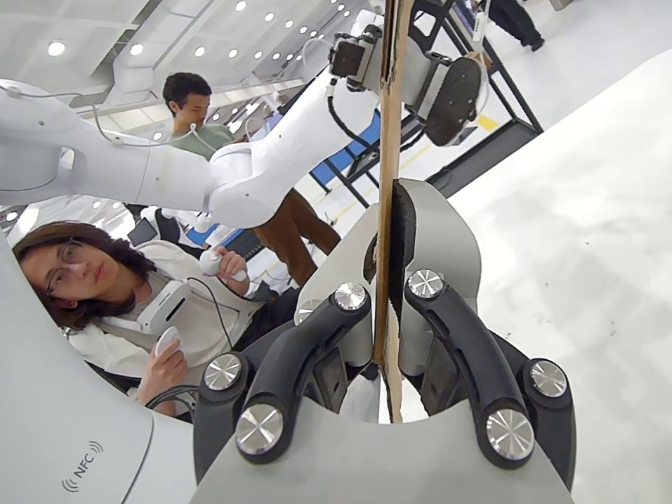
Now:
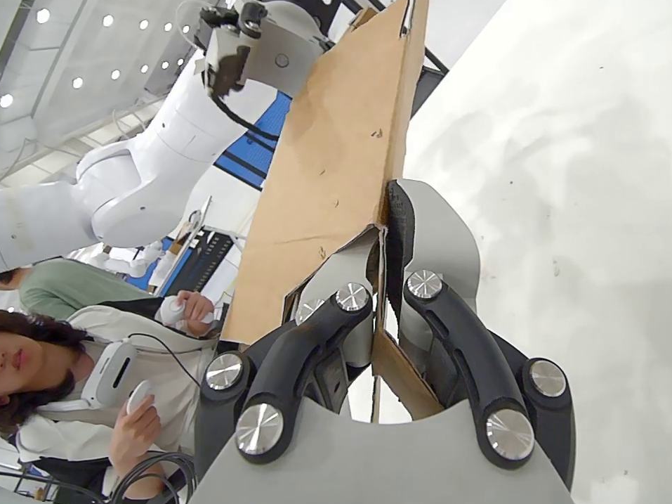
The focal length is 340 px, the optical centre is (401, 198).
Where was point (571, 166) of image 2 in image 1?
[645, 243]
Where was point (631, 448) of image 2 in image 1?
[643, 497]
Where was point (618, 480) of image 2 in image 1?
out of view
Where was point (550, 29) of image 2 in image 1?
[651, 116]
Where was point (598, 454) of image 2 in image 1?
[611, 496]
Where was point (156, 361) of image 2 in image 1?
[203, 307]
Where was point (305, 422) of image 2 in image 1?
on the gripper
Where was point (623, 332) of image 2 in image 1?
[659, 399]
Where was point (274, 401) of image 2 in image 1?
on the gripper
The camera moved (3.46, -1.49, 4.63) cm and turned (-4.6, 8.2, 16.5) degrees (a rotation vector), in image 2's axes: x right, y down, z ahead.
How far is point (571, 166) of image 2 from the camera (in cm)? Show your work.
In image 1: (645, 243)
Lens distortion: too large to triangulate
Estimated depth ≈ 28.1 cm
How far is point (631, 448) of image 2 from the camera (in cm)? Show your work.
In image 1: (643, 497)
Lens distortion: too large to triangulate
Estimated depth ≈ 16.0 cm
